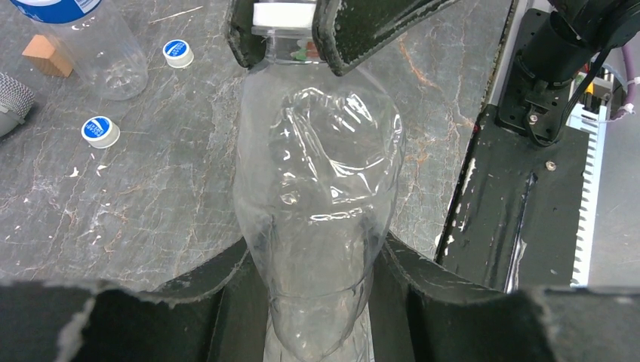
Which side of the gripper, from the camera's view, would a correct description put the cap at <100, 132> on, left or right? left
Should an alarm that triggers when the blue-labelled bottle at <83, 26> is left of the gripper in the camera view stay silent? no
